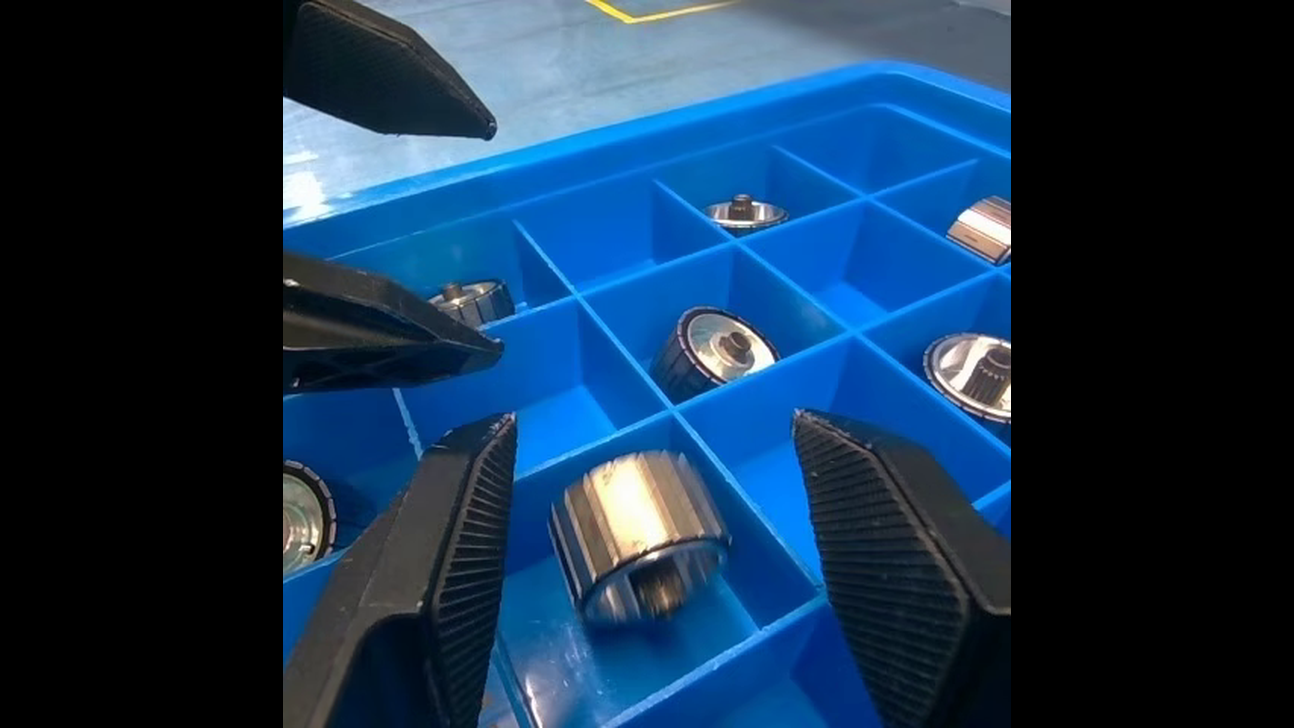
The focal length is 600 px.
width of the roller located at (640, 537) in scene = 3.7 cm.
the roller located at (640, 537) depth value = 12.4 cm.
